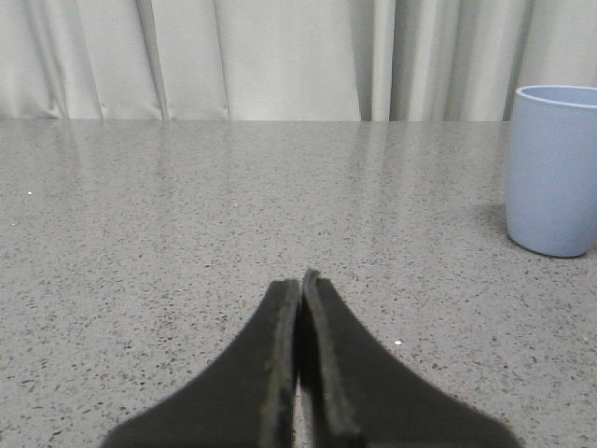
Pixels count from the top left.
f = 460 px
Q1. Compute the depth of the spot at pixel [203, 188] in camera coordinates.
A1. About 16.8 inches from the camera.

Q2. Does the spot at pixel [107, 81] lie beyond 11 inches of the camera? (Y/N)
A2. Y

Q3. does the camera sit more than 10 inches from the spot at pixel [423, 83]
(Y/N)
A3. Y

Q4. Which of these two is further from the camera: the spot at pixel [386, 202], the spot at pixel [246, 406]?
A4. The spot at pixel [386, 202] is further.

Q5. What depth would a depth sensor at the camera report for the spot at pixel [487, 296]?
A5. 10.7 inches, roughly.

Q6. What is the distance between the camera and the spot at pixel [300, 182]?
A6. About 17.4 inches.

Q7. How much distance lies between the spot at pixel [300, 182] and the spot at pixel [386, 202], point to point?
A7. Around 3.5 inches, point to point.

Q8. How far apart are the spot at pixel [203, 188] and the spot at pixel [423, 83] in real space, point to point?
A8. It comes to 16.0 inches.

